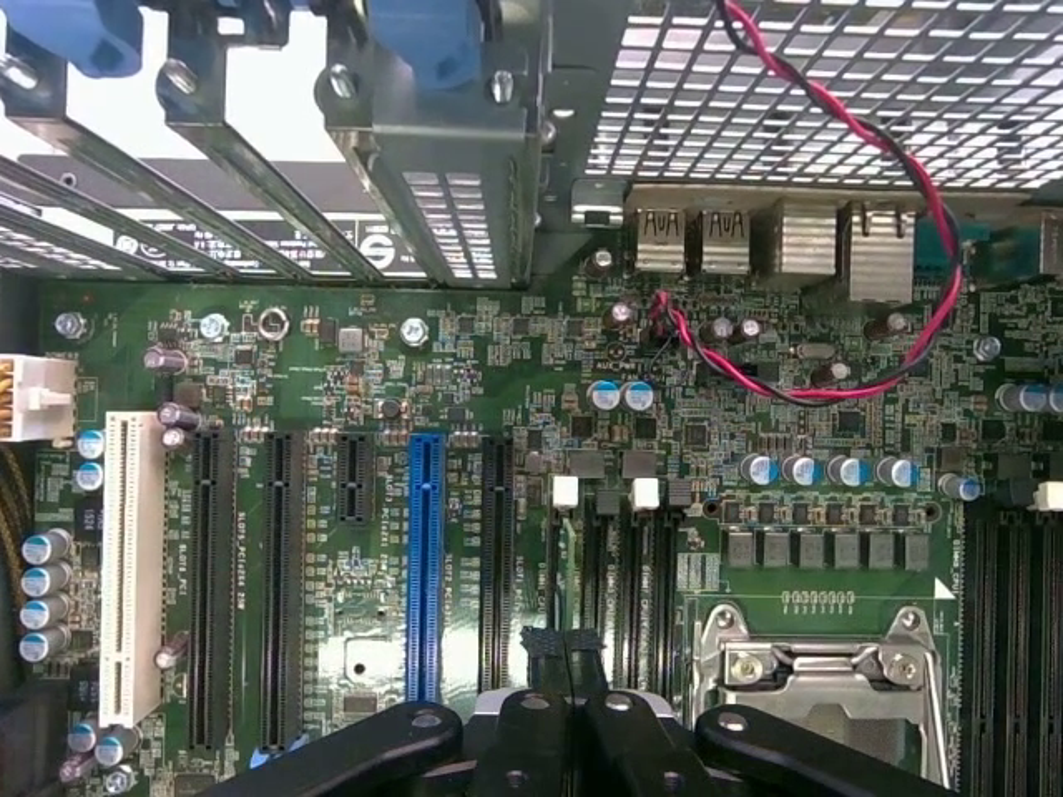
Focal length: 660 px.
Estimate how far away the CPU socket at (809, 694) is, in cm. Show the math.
True span ≈ 7.1 cm
Edges: (701, 694), (942, 696)
Apparent span = sqrt((942 - 701)^2 + (696 - 694)^2) = 241 px
Depth = focal length * true span / apparent span = 660 * 7.1 / 241 = 19.4 cm
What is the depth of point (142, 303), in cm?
19.0
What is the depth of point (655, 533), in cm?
19.0
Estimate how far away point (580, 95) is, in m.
0.114
